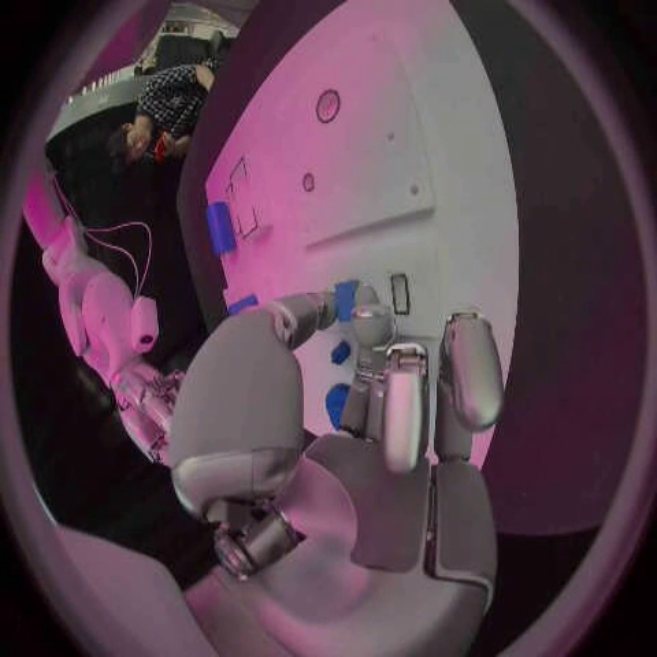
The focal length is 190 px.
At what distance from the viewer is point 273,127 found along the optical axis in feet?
0.452

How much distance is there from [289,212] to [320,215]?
0.042 metres

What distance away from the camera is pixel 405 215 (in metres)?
0.103

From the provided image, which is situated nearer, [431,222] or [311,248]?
[431,222]

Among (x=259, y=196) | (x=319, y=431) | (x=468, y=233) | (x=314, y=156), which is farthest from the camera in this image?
(x=319, y=431)

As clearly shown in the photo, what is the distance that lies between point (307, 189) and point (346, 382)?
0.156 m

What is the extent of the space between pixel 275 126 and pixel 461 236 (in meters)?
0.180

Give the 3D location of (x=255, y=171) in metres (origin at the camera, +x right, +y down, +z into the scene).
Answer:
(-0.081, -0.133, 0.161)

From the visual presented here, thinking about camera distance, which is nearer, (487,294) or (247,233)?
(487,294)

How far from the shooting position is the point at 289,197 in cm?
15.5

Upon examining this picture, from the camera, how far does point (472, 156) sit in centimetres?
6.8

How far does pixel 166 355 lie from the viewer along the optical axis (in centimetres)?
83.2

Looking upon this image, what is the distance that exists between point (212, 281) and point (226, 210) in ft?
0.671

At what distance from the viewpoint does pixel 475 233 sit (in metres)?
0.083

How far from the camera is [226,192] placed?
21.5 cm

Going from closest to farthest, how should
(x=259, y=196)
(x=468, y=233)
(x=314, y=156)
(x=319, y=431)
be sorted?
(x=468, y=233)
(x=314, y=156)
(x=259, y=196)
(x=319, y=431)

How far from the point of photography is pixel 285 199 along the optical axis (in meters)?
0.159

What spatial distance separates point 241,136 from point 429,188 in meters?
0.229

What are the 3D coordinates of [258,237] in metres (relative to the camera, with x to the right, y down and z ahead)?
(-0.090, -0.088, 0.207)

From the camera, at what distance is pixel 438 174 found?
84 millimetres

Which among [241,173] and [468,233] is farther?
[241,173]

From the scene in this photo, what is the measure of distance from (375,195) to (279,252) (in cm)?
11.8

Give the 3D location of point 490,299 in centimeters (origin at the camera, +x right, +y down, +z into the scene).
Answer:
(9.9, -1.4, 8.8)
